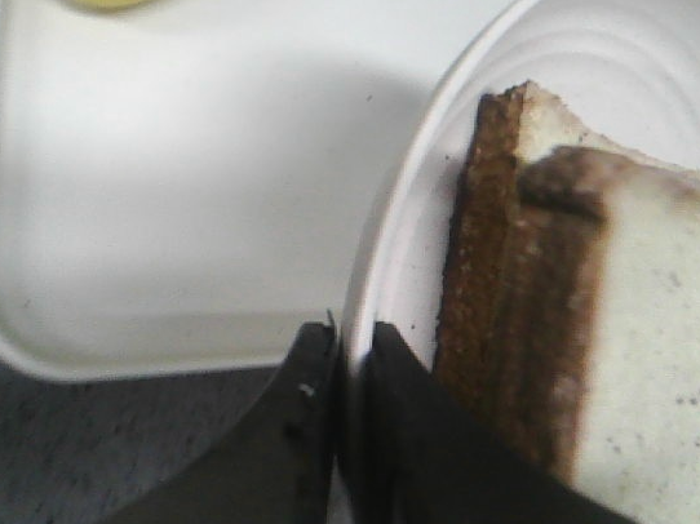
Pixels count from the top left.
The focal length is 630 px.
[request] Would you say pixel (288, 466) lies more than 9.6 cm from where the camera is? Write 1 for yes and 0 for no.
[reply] 0
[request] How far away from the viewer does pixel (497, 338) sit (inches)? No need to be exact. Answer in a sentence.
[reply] Looking through the camera, pixel (497, 338) is about 6 in away.
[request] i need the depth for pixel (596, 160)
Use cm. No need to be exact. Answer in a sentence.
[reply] Pixel (596, 160) sits 14 cm from the camera.
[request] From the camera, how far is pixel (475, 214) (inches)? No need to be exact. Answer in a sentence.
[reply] Relative to the camera, pixel (475, 214) sits at a depth of 6 in.
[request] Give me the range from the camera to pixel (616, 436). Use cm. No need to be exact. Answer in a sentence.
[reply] The estimated depth of pixel (616, 436) from the camera is 13 cm.
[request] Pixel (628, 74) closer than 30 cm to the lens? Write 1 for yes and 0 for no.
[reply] 1
